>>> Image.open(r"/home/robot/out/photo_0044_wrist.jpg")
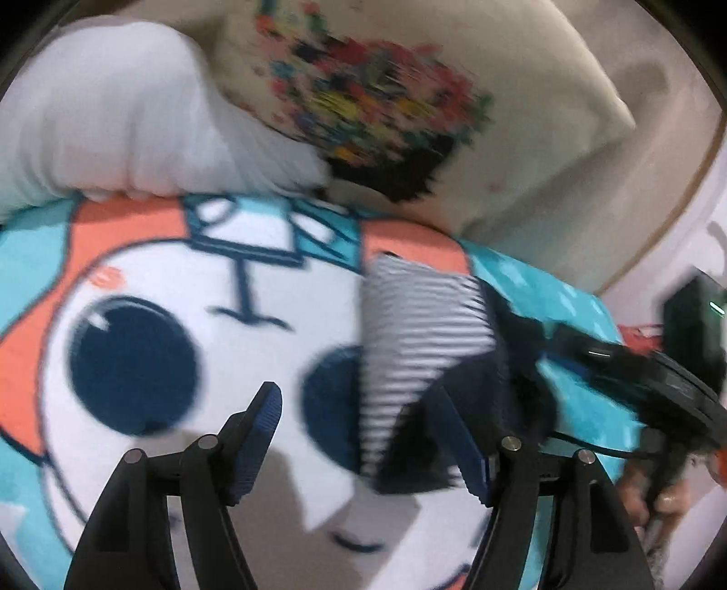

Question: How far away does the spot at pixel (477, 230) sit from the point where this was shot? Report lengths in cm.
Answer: 35.6 centimeters

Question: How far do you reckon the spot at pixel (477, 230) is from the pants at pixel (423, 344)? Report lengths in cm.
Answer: 27.6 centimeters

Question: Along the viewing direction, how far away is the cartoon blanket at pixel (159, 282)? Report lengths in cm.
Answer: 15.9 centimeters

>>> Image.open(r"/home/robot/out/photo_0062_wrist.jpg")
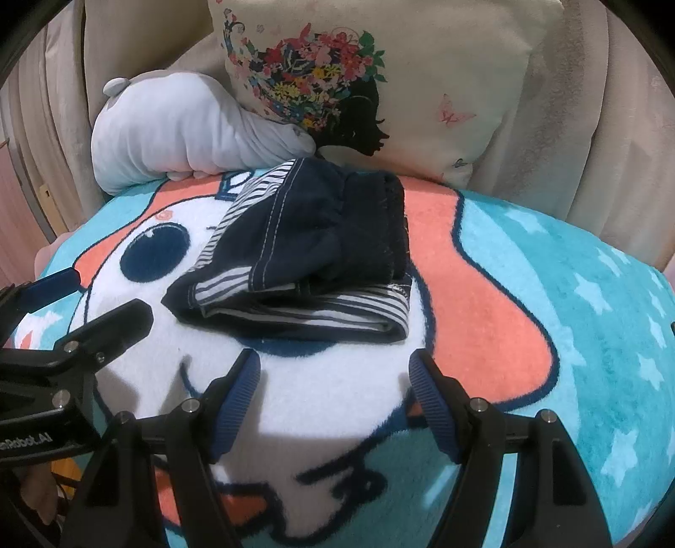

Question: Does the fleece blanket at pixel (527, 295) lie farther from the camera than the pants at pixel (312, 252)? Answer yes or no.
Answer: Yes

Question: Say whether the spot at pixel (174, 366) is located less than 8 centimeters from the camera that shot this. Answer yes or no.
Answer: No

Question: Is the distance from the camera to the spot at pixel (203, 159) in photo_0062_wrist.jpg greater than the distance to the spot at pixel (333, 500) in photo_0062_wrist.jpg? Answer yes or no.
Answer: Yes

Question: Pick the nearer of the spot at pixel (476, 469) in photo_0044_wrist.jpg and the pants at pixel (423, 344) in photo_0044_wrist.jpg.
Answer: The spot at pixel (476, 469) in photo_0044_wrist.jpg

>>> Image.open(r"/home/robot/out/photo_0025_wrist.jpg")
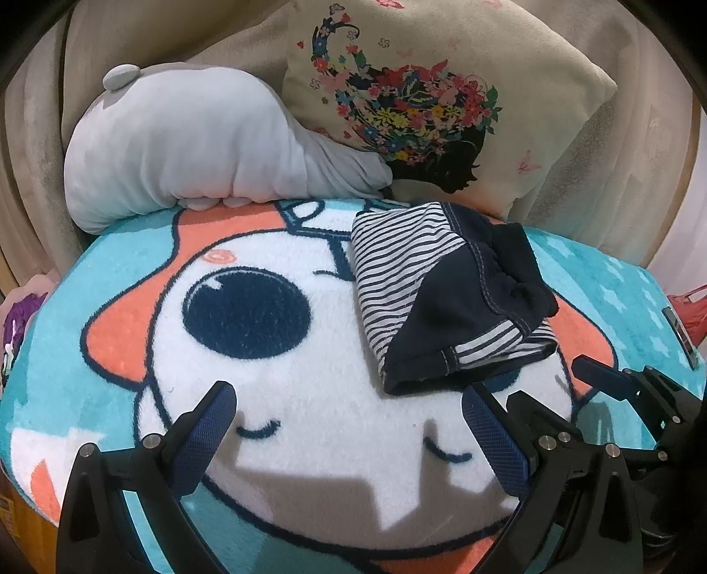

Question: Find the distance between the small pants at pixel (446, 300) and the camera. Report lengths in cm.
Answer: 15.4 centimeters

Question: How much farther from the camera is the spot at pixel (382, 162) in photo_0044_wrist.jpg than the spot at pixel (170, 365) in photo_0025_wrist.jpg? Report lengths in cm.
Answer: 5.2 centimeters

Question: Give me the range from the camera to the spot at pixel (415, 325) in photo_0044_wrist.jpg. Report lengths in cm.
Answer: 15.8 centimeters

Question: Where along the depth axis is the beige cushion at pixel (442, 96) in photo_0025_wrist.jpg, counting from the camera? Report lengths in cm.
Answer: 18.4 centimeters

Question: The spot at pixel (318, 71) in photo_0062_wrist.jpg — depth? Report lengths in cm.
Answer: 18.2 centimeters

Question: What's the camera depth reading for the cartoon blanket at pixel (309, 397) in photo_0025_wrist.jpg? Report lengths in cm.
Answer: 15.0 centimeters

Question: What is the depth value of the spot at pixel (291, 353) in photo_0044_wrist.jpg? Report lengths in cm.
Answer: 17.0 centimeters

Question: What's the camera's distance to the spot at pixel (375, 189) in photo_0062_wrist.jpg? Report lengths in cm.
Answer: 16.5 centimeters

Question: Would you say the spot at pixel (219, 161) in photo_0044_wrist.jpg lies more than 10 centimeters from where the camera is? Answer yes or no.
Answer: Yes

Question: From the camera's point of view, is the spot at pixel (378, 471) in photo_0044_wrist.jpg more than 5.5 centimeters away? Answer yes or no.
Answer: Yes

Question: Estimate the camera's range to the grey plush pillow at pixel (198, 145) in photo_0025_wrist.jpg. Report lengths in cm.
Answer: 20.2 centimeters

